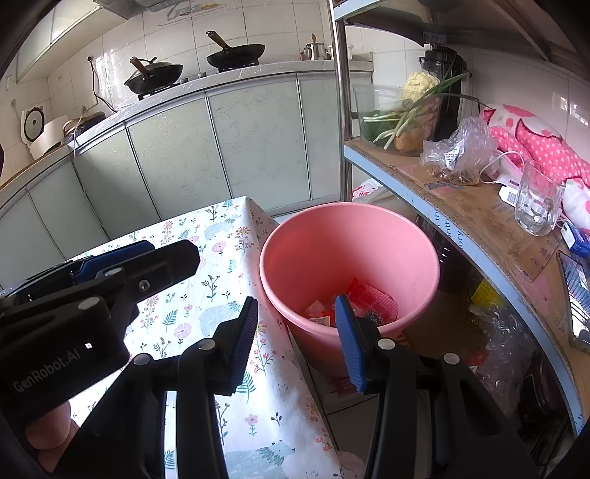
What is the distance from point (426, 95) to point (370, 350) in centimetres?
48.8

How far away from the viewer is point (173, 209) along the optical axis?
1006mm

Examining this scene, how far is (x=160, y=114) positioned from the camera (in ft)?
2.37

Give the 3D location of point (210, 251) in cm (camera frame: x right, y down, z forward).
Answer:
(-12.6, 1.1, 31.9)

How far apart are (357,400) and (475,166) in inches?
24.22

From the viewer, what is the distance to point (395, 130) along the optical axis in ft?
1.32

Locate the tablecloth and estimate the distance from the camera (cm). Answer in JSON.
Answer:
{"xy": [222, 258], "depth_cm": 30.3}

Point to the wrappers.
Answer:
[354, 305]

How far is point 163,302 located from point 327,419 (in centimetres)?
51.7

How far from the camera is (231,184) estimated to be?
102.6 cm

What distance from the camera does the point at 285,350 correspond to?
0.20 meters

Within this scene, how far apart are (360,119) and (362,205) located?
273 mm

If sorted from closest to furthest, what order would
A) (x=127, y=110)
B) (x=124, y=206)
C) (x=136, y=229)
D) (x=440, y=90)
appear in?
1. (x=440, y=90)
2. (x=127, y=110)
3. (x=124, y=206)
4. (x=136, y=229)

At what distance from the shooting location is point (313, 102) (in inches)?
34.43

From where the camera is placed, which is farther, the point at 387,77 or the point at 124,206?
the point at 124,206

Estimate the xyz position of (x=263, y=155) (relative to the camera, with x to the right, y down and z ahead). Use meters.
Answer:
(-0.148, -0.404, 0.980)

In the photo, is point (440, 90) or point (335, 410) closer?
point (440, 90)

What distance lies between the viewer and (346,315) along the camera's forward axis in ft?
0.33

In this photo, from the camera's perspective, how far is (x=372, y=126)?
440 mm
